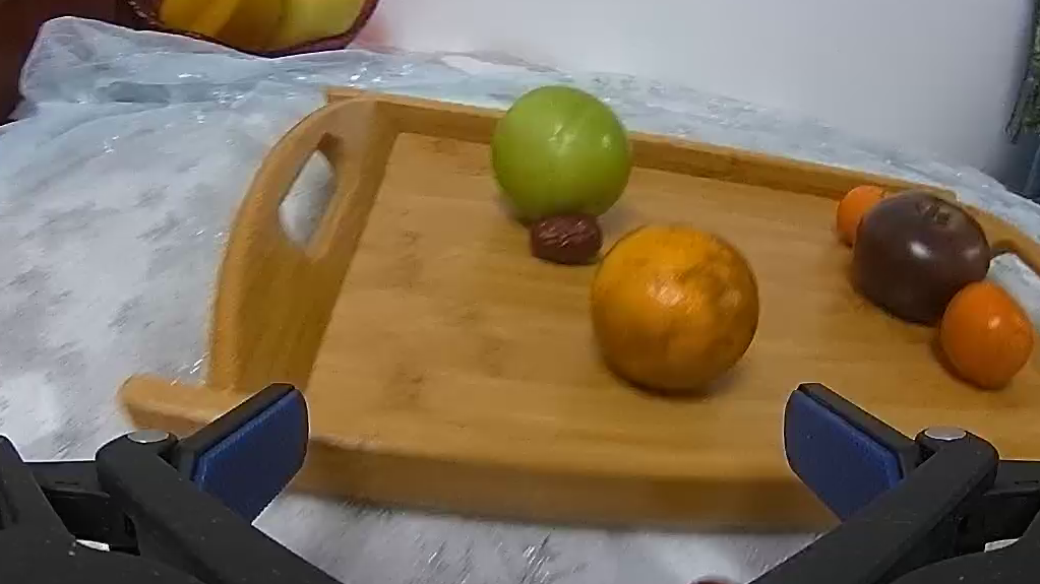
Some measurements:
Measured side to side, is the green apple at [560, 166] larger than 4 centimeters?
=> Yes.
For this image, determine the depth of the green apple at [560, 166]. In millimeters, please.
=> 305 millimeters.
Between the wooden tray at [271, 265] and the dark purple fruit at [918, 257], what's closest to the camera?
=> The wooden tray.
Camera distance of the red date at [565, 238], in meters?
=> 0.301 meters.
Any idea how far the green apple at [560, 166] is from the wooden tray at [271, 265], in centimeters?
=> 12.5 centimeters.
